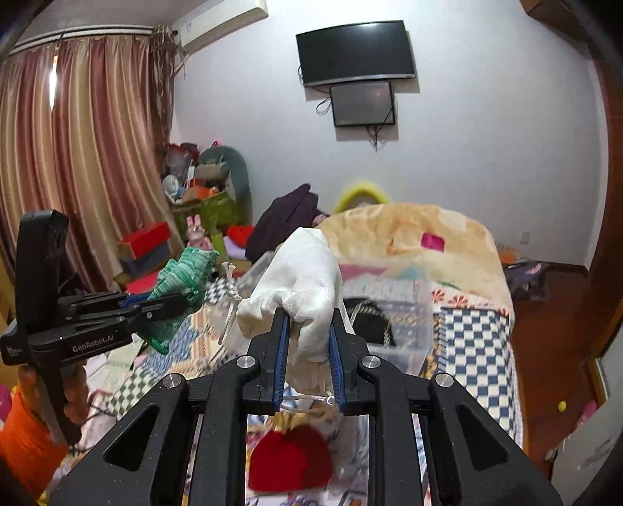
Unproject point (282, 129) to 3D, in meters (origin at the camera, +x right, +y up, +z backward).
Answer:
(-0.156, 0.932, -1.563)

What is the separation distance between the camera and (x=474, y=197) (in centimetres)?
127.7

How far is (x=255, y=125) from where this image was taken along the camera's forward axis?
161.6 centimetres

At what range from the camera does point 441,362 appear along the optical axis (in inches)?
9.53

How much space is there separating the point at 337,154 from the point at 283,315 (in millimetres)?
1611

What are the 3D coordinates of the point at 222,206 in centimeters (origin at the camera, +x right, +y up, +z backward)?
(-61.2, 38.3, -169.6)

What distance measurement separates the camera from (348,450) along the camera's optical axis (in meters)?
0.158

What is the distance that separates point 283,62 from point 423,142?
3.667ft

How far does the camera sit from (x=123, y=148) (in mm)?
1313

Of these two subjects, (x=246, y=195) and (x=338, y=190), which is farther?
(x=246, y=195)

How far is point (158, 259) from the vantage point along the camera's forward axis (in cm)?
110.1

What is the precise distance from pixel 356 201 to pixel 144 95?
2.036 meters

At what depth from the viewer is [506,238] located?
1.281 m

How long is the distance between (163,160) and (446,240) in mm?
2205

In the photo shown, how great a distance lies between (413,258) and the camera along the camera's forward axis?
647 millimetres

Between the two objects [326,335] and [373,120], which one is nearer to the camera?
[326,335]

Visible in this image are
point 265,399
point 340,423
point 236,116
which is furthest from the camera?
point 236,116
